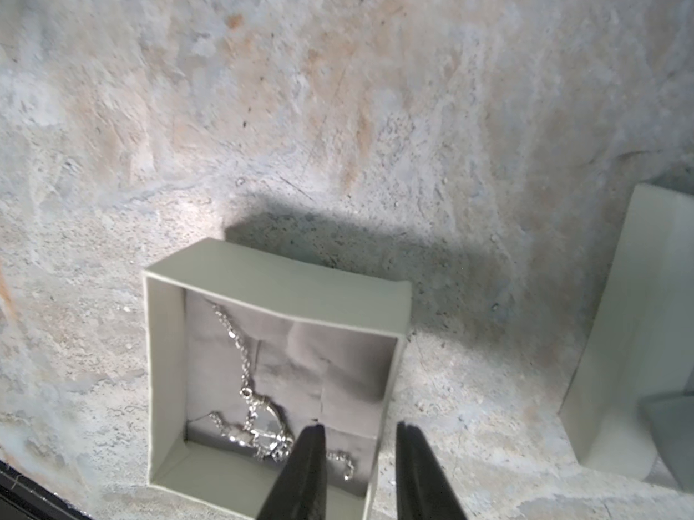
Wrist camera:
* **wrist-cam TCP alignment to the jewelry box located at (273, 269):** left by 2.7 cm, up by 2.4 cm
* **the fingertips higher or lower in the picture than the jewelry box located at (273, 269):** lower
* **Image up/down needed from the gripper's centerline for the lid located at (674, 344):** up
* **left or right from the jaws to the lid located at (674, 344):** right
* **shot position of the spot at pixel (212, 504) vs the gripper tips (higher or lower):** lower
